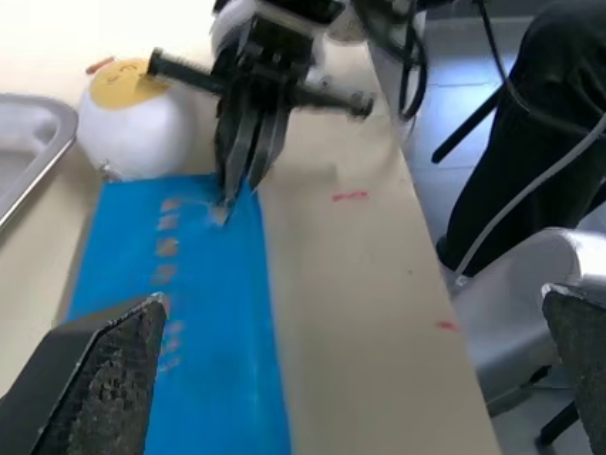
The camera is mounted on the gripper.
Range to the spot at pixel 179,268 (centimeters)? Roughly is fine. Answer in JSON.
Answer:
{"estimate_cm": 24}
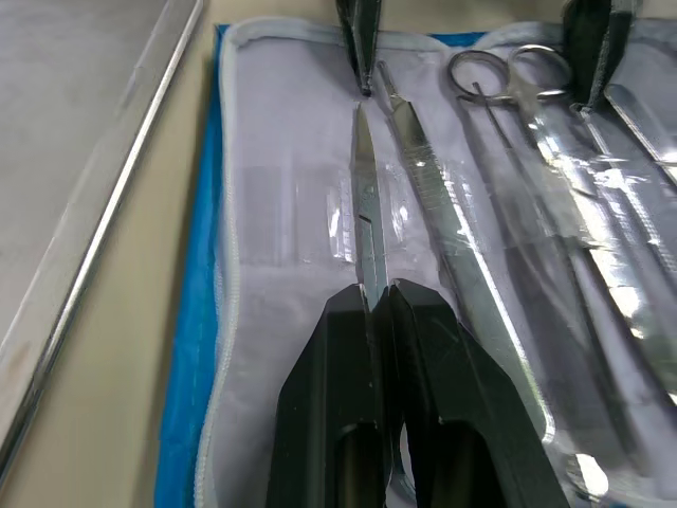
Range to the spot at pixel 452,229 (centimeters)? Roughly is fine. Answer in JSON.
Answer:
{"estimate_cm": 11}
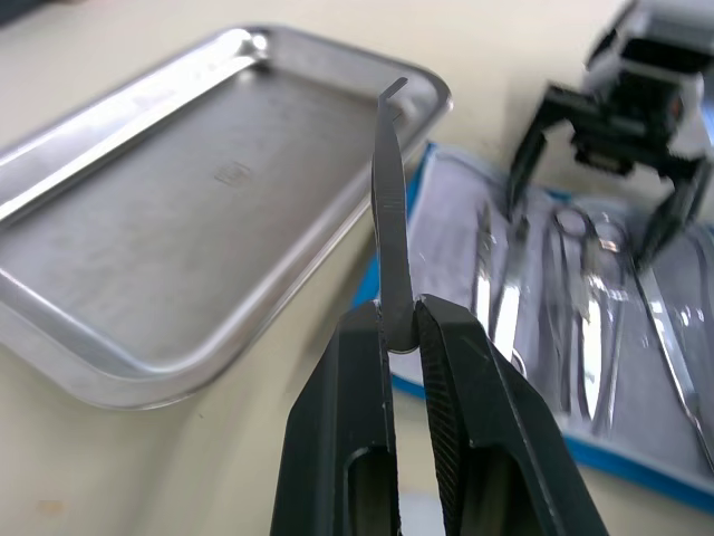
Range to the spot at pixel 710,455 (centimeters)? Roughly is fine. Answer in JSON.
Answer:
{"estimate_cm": 17}
